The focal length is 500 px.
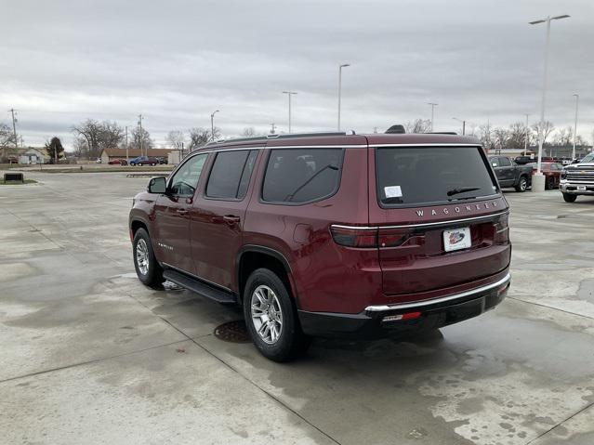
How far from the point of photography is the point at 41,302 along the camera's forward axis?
20.0ft

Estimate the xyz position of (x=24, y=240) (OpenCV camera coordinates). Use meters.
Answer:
(-5.86, 0.38, 10.84)

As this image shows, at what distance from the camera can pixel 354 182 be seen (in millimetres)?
3555

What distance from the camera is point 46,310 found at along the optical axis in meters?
5.76

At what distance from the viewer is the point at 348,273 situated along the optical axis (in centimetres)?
347

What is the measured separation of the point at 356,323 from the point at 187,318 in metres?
2.57

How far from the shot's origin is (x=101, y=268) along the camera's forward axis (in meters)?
7.97

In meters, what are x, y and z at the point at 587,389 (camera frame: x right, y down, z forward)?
(2.16, 1.24, 3.74)

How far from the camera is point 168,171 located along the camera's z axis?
59176 millimetres

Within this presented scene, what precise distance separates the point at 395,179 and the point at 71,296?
4.62 meters

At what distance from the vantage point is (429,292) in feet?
11.8

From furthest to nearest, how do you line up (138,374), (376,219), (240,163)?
(240,163) → (138,374) → (376,219)

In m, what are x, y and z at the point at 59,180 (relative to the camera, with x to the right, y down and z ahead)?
(-17.80, -3.14, 37.83)

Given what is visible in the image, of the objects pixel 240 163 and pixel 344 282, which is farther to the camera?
pixel 240 163

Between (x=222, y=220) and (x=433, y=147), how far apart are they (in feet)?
6.57

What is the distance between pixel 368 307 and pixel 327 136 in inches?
54.4

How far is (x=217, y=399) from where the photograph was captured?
3.64 metres

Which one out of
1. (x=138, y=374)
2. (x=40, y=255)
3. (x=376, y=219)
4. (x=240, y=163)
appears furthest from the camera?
(x=40, y=255)

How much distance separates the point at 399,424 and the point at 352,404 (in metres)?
0.39

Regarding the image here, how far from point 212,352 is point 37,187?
30.2 metres

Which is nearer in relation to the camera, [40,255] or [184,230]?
[184,230]

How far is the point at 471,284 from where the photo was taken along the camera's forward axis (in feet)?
12.7
